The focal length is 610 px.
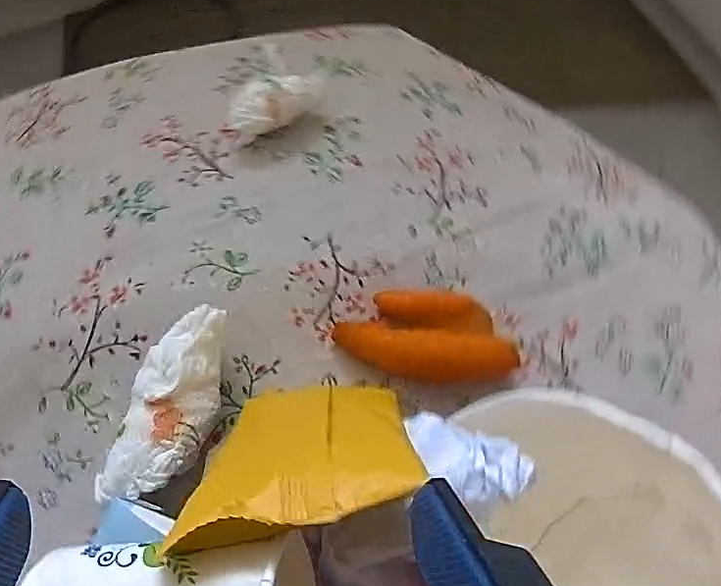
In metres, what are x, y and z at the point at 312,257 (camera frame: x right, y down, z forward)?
(-0.023, -0.017, 0.297)

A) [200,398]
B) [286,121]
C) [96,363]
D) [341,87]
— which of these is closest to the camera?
[200,398]

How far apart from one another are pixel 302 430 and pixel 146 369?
0.090 m

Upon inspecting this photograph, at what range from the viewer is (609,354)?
29.4 centimetres

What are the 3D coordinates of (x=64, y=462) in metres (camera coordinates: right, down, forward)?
(-0.131, 0.076, 0.240)

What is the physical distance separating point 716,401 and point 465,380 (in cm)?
15.1

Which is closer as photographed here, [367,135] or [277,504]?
[277,504]

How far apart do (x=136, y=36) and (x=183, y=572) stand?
0.843 meters

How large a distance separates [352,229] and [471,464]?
0.544 ft

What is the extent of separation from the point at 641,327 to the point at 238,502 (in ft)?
0.806

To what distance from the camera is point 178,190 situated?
1.016 feet

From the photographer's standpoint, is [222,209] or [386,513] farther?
[222,209]

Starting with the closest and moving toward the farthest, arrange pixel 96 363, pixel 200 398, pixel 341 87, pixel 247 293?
pixel 200 398 → pixel 96 363 → pixel 247 293 → pixel 341 87

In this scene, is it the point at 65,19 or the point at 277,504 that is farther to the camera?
the point at 65,19

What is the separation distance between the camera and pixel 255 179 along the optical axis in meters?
0.319

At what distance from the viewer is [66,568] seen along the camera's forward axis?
15.1cm

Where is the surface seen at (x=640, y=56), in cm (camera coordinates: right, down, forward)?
(47.5, -38.3, 86.5)

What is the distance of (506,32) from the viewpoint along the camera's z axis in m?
0.848

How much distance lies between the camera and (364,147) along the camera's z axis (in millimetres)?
341

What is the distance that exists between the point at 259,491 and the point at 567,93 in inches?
31.20

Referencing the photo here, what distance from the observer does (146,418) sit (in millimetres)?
229

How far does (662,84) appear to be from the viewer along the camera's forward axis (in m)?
0.836

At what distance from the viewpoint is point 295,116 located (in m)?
0.335
